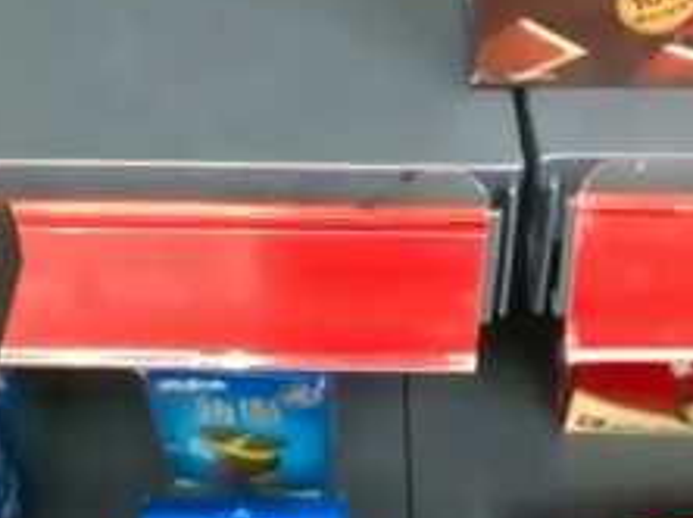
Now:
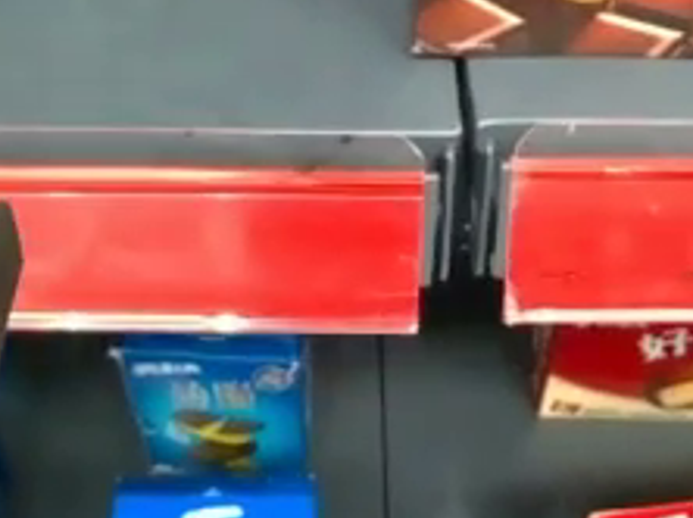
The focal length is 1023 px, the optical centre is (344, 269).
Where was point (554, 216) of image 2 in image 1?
[620, 254]
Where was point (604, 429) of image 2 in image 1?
[629, 444]
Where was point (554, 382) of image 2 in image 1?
[580, 397]
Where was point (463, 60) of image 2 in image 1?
[523, 91]
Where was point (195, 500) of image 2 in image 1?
out of view
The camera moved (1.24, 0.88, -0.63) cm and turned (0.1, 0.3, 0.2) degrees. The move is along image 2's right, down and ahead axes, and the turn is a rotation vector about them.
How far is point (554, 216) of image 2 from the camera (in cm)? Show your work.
Same point in image 1: (620, 254)
Lens distortion: small
With the camera's turn undone = (620, 254) rotated by (-0.1, -0.3, -0.2) degrees = (614, 255)
Parallax in x = 614 - 554 = 60 px
Pixels from centre = 614 - 344 = 270 px
Depth = (focal length * move right - pixels from centre * move ahead) / parallax = (1023 * 1.24 - 270 * (-0.63)) / 60 = (1268.52 - (-170.1)) / 60 = 1438.62 / 60 = 24.0 cm
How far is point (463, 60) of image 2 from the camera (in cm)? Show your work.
Same point in image 1: (523, 91)
Lens distortion: small
With the camera's turn undone = (523, 91) rotated by (-0.1, -0.3, -0.2) degrees = (517, 92)
Parallax in x = 517 - 463 = 54 px
Pixels from centre = 517 - 344 = 173 px
Depth = (focal length * move right - pixels from centre * move ahead) / parallax = (1023 * 1.24 - 173 * (-0.63)) / 54 = (1268.52 - (-108.99)) / 54 = 1377.51 / 54 = 25.5 cm
